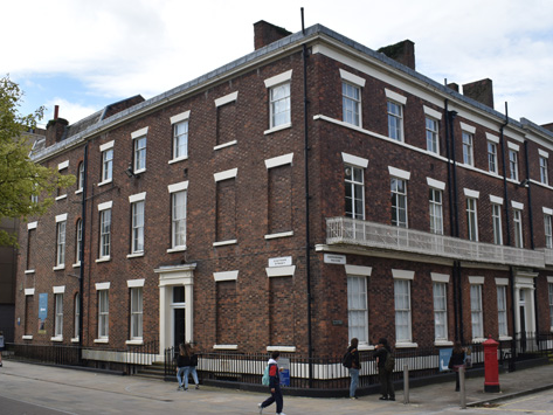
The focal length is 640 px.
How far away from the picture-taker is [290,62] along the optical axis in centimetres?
2055

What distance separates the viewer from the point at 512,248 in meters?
27.0

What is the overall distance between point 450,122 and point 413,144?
294cm

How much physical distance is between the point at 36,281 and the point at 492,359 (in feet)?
77.2

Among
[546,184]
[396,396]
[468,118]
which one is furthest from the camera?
[546,184]

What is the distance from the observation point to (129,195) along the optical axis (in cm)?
2688

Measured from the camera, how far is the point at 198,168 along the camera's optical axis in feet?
77.5

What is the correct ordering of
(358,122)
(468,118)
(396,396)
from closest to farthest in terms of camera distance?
(396,396) < (358,122) < (468,118)

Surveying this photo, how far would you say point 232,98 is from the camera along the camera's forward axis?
73.9 feet

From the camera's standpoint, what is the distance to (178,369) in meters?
19.8

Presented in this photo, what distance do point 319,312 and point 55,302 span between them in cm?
1744

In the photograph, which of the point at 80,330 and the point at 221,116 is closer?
the point at 221,116

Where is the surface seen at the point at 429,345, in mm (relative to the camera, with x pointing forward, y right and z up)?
(22383, 5336, -4807)

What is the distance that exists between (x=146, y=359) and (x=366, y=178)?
10.7 m

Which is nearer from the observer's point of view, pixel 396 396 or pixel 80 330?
pixel 396 396

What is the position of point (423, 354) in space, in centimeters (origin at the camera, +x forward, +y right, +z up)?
(2163, 496, -496)

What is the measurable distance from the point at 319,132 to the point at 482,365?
11.3 metres

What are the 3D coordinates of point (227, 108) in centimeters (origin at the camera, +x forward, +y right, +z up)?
(2283, -175, 354)

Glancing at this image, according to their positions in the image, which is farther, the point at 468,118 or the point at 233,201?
the point at 468,118

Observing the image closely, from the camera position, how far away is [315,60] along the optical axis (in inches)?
782

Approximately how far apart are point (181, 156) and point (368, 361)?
420 inches

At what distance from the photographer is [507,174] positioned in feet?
96.0

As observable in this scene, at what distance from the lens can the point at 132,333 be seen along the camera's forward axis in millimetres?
25584
